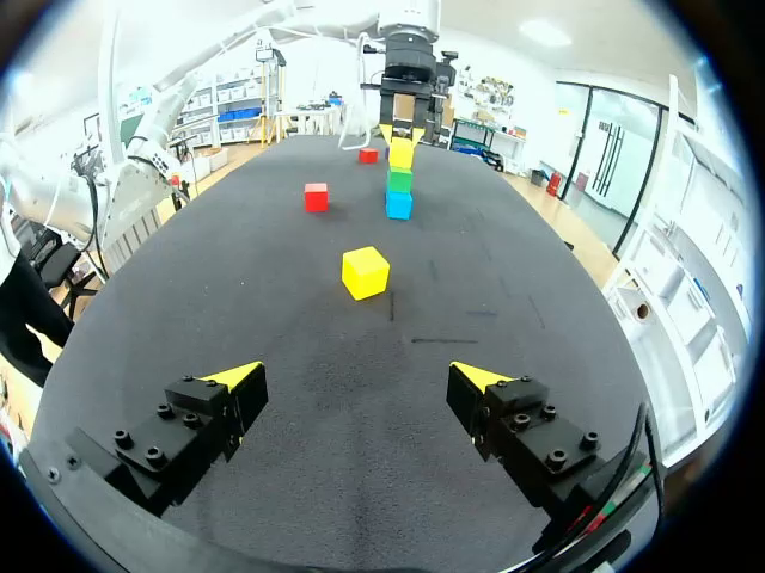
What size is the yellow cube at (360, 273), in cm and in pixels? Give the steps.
True span ≈ 4.4 cm
Opposite edges: (341, 278), (389, 267)
Span in pixels = √((389 − 341)² + (278 − 267)²) = 49 px
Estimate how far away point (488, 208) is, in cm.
40.0
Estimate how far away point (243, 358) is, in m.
0.161
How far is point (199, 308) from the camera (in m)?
0.189
